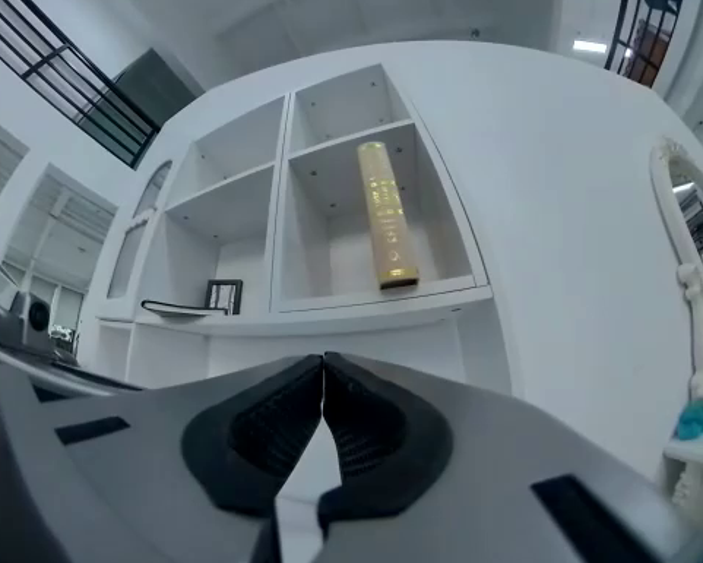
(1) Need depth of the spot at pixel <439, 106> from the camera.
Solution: 63.1 centimeters
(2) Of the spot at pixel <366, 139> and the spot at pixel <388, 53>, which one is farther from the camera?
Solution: The spot at pixel <388, 53>
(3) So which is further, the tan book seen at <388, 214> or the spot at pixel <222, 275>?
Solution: The spot at pixel <222, 275>
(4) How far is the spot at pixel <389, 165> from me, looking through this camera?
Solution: 28.6 centimeters
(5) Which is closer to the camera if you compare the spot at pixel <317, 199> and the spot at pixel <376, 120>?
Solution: The spot at pixel <317, 199>
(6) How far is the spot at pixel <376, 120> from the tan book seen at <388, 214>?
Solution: 54.6 centimeters
